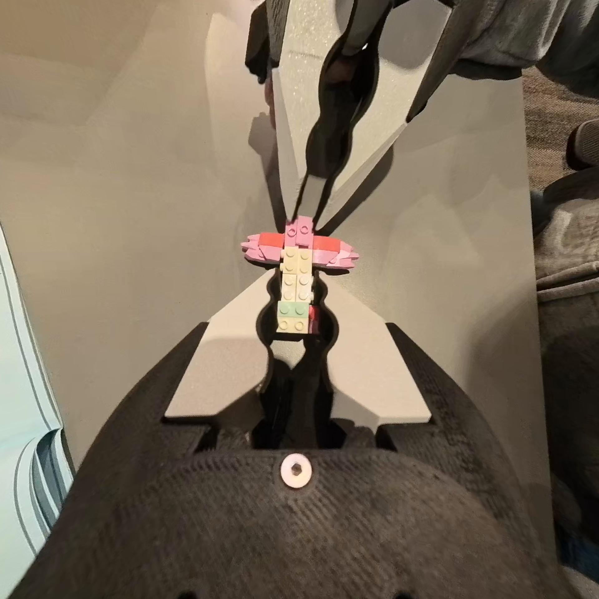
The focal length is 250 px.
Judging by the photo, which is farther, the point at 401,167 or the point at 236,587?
the point at 401,167

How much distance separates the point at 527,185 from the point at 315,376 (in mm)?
204

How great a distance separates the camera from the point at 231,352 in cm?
8.2

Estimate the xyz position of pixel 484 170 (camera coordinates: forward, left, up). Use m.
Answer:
(0.183, -0.134, 0.094)

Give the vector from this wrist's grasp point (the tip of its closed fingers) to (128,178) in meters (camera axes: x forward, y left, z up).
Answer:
(0.018, 0.116, 0.067)

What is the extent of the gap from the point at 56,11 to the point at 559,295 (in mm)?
418

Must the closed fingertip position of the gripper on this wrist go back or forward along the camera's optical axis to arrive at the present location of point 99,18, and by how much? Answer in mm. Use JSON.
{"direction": "forward", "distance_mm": 44}

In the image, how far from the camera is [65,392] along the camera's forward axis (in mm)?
143

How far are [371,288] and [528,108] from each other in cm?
152.9

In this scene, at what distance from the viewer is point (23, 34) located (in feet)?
0.624

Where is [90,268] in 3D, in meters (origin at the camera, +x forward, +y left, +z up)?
(0.157, 0.131, 0.020)

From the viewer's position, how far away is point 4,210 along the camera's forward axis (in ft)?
0.532

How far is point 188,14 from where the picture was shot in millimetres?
201

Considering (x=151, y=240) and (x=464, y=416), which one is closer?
(x=464, y=416)

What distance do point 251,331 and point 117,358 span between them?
0.108m

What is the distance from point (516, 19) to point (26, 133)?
0.346 m

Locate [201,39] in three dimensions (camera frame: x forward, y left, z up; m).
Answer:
(0.196, 0.077, 0.203)

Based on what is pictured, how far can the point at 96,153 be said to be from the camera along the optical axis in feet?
0.568

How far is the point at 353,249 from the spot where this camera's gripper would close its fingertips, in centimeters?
4.3

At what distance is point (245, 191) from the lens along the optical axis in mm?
172

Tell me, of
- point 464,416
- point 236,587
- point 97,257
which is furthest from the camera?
point 97,257

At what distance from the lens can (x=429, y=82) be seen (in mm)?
112

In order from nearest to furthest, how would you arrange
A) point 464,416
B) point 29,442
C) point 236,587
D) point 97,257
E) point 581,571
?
1. point 236,587
2. point 464,416
3. point 29,442
4. point 97,257
5. point 581,571

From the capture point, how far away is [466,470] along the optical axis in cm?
5.4

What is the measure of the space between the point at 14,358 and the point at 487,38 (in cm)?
37.5

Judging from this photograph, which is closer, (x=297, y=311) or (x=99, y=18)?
(x=297, y=311)

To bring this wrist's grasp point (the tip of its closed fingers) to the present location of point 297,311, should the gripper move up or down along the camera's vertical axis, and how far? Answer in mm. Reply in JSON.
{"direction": "down", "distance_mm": 21}
